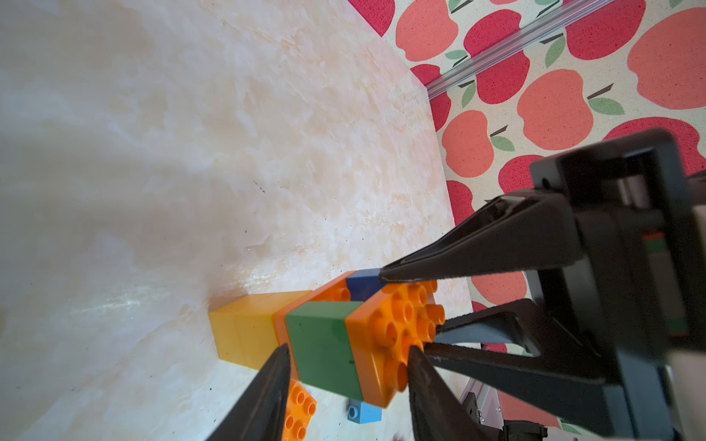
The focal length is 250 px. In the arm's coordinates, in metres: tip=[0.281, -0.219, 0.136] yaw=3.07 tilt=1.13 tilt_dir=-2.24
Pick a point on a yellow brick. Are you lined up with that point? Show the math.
Yellow brick: at (244, 332)
Where the gripper would land if lowered vertically: (310, 351)
Gap right in the picture: about 0.002 m
Gap up in the picture: about 0.006 m
Picture right, in the arm's axes = (cos(yaw), sin(yaw)) = (cos(3.07), sin(3.07)) = (-0.997, 0.072)
Picture up, in the arm's axes = (-sin(yaw), cos(yaw)) = (-0.072, -0.997)
Move = gap right * picture right + gap up * picture up = 0.002 * (-0.997, 0.072) + 0.006 * (-0.072, -0.997) = (-0.002, -0.006) m
Target = tip + move = (0.281, -0.219) + (-0.002, -0.006) = (0.279, -0.225) m
Length of the move = sqrt((-0.002)^2 + (-0.006)^2) = 0.006 m
Lined up (within 0.02 m)? 0.006 < 0.02, so yes
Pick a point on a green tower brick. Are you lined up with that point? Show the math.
Green tower brick: at (324, 351)
Where the gripper would land if lowered vertically: (310, 351)
Gap right in the picture: about 0.004 m
Gap up in the picture: about 0.000 m
Picture right, in the arm's axes = (cos(yaw), sin(yaw)) = (cos(3.07), sin(3.07)) = (-0.997, 0.072)
Picture up, in the arm's axes = (-sin(yaw), cos(yaw)) = (-0.072, -0.997)
Move = gap right * picture right + gap up * picture up = 0.004 * (-0.997, 0.072) + 0.000 * (-0.072, -0.997) = (-0.004, 0.000) m
Target = tip + move = (0.281, -0.219) + (-0.004, 0.000) = (0.277, -0.219) m
Length of the move = sqrt((-0.004)^2 + 0.000^2) = 0.004 m
Lined up (within 0.02 m)? 0.004 < 0.02, so yes
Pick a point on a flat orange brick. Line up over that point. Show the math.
Flat orange brick: at (332, 292)
Where the gripper would land if lowered vertically: (310, 351)
Gap right in the picture: about 0.028 m
Gap up in the picture: about 0.026 m
Picture right, in the arm's axes = (cos(yaw), sin(yaw)) = (cos(3.07), sin(3.07)) = (-0.997, 0.072)
Picture up, in the arm's axes = (-sin(yaw), cos(yaw)) = (-0.072, -0.997)
Move = gap right * picture right + gap up * picture up = 0.028 * (-0.997, 0.072) + 0.026 * (-0.072, -0.997) = (-0.030, -0.024) m
Target = tip + move = (0.281, -0.219) + (-0.030, -0.024) = (0.251, -0.243) m
Length of the move = sqrt((-0.030)^2 + (-0.024)^2) = 0.038 m
Lined up to begin with (within 0.02 m)? 0.038 >= 0.02, so no
